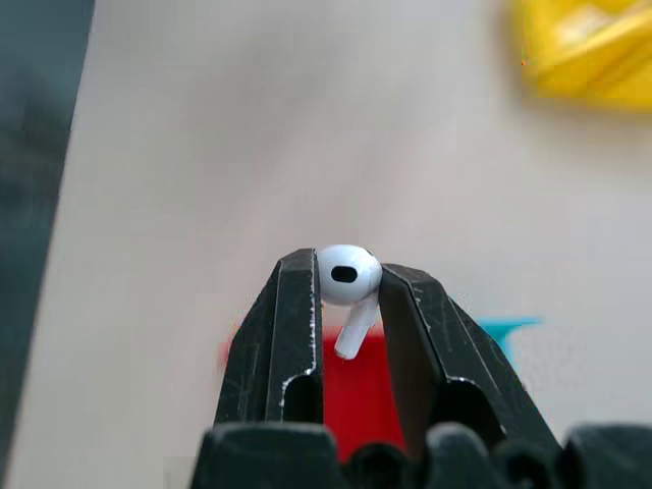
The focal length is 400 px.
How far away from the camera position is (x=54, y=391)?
159mm

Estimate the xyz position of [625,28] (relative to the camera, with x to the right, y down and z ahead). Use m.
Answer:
(0.184, -0.128, 0.239)

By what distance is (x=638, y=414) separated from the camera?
21.8 cm

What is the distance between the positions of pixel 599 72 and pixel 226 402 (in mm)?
328

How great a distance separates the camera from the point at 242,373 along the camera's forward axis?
0.199 ft

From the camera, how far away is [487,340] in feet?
0.22

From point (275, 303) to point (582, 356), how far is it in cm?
22.2

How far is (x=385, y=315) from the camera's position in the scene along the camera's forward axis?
9.3 centimetres

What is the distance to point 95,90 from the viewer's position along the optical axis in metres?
0.22

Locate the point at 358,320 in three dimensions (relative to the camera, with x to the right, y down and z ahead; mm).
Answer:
(10, 21, 106)

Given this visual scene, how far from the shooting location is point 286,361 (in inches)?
2.37

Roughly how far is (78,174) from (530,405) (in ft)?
0.70

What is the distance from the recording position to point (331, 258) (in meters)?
0.10

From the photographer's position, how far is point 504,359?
0.211 ft

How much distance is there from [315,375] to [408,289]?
2.8cm

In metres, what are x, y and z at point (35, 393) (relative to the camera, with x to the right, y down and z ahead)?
(-0.114, 0.061, 0.158)

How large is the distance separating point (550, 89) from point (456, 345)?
0.29m

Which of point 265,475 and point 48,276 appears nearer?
point 265,475

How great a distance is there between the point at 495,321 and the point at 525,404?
17.2 cm

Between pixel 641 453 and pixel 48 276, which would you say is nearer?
pixel 641 453
